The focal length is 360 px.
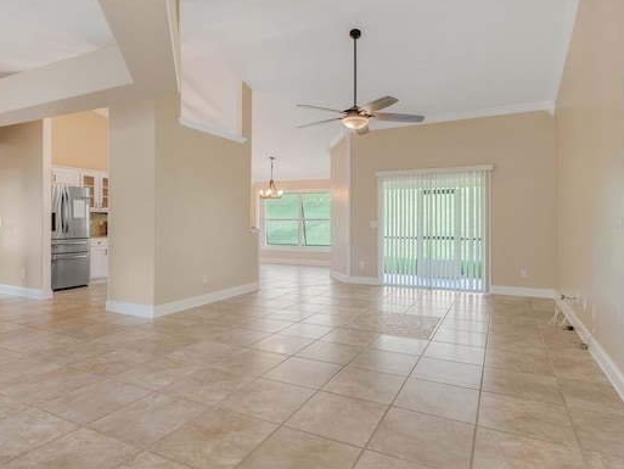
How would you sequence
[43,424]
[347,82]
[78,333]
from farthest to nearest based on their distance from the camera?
[347,82], [78,333], [43,424]

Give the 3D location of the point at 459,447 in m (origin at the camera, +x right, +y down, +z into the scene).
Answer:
(0.78, 1.13, 1.88)

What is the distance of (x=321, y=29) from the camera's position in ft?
14.4

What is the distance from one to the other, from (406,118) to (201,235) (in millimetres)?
3313

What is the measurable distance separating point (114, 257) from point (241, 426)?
11.9ft

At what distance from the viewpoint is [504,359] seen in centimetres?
310

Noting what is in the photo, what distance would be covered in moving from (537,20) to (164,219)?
5.11m

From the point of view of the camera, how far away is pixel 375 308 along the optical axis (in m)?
5.09

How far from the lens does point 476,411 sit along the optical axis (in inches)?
88.9

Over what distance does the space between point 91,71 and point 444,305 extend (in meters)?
5.22

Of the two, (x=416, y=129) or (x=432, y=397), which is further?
(x=416, y=129)

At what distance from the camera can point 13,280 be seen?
20.5 ft

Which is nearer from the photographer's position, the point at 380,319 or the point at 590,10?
the point at 590,10

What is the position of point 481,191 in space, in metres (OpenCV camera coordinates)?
(2.98, -0.75, 6.22)

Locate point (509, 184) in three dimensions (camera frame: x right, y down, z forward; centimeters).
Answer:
(337, -85, 602)

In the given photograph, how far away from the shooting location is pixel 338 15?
407cm

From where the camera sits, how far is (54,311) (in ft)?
16.5

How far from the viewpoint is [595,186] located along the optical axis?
3111 mm

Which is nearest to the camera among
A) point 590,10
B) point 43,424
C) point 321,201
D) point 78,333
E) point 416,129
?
point 43,424

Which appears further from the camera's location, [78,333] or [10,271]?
[10,271]

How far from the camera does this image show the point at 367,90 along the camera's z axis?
19.2 ft

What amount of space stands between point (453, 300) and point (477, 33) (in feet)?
12.3

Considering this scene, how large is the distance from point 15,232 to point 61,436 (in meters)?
5.74
